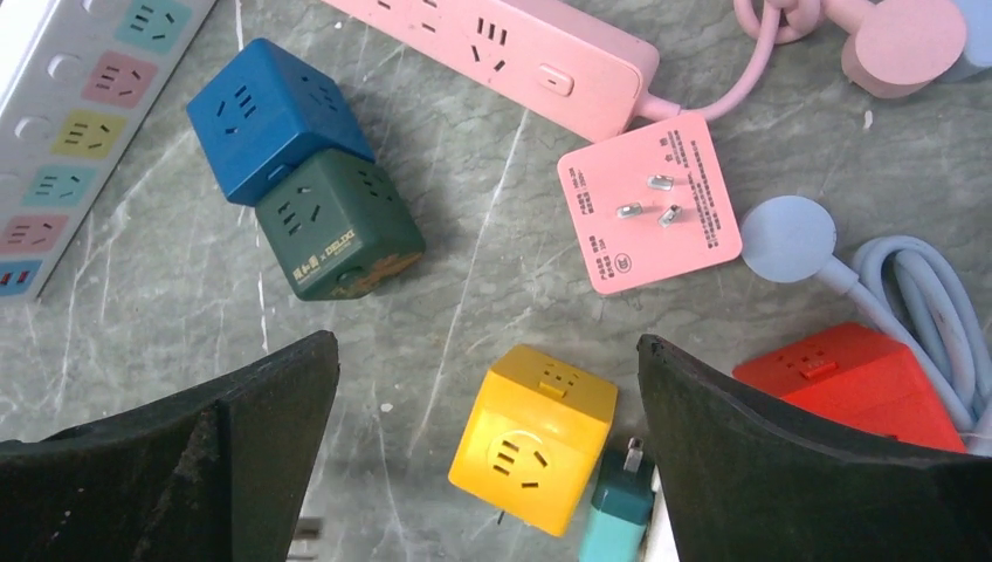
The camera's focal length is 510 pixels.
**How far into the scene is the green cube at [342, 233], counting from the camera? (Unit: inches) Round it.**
approx. 9 inches

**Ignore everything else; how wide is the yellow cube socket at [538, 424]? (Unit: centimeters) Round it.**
approx. 6 centimeters

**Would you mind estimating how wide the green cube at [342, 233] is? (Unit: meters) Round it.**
approx. 0.07 meters

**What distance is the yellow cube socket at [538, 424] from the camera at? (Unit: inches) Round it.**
approx. 9 inches

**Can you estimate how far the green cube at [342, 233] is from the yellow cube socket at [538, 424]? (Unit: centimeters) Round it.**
approx. 12 centimeters

